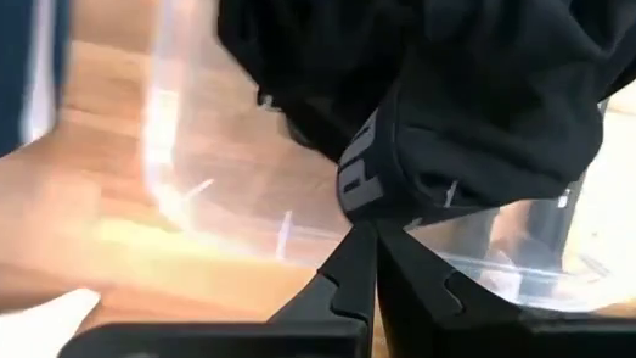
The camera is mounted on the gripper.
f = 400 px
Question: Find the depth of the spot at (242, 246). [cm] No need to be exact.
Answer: About 30 cm

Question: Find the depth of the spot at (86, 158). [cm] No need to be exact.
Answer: About 29 cm

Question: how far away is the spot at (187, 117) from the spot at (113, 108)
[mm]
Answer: About 51 mm

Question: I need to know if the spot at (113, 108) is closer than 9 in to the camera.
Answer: No

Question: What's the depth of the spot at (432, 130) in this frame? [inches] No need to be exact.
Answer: About 5 in

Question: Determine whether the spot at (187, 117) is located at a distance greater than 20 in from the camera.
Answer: No

